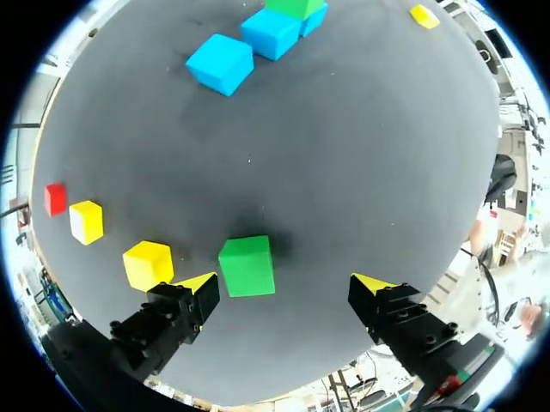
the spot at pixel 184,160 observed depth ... 11.2 centimeters
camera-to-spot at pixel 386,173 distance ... 12.8 centimeters
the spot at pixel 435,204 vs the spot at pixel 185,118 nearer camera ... The spot at pixel 185,118
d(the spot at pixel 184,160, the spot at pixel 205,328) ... 16.1 centimeters
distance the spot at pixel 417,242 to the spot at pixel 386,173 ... 8.5 centimeters
